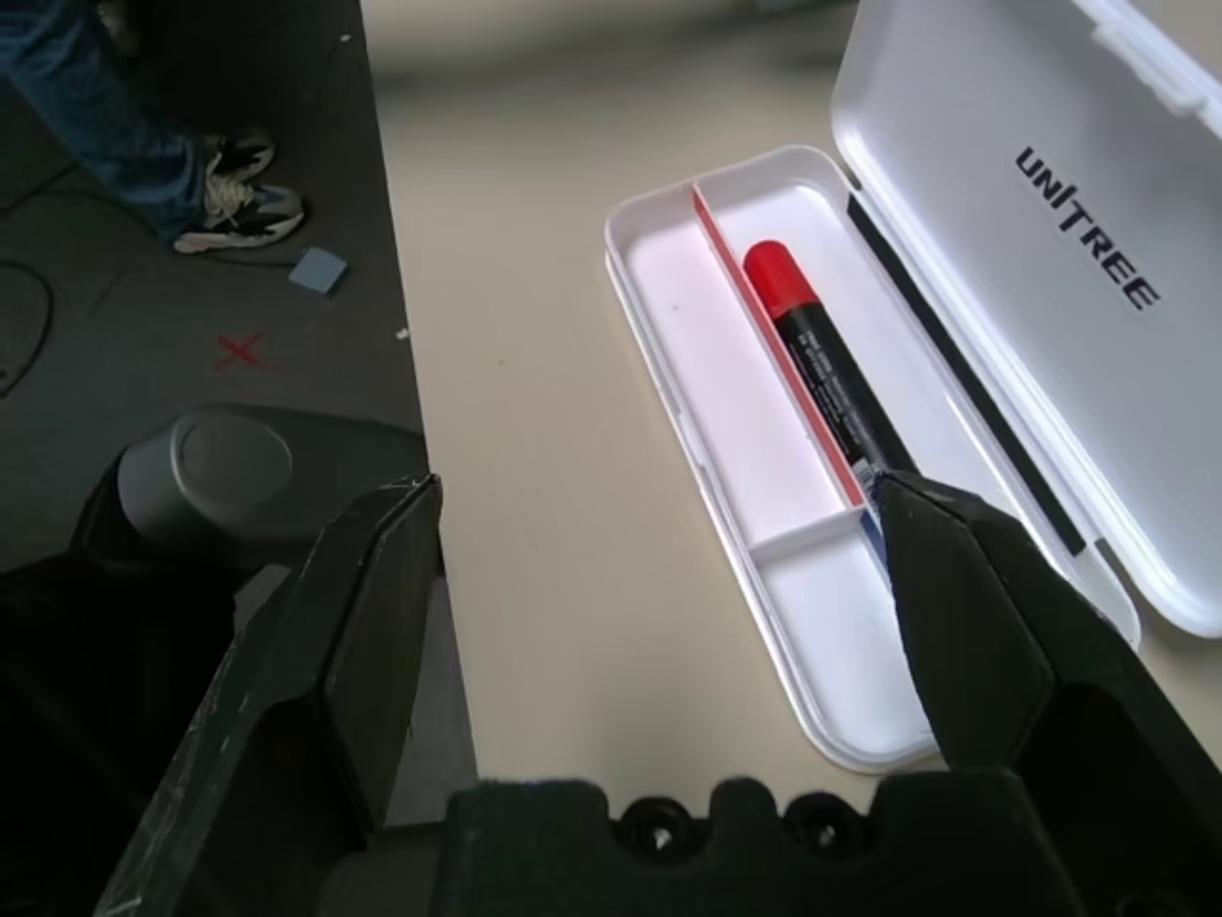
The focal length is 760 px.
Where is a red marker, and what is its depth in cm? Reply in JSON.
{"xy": [837, 386], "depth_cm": 22.0}
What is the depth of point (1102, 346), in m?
0.184
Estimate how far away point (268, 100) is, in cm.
154.5
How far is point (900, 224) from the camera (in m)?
0.242
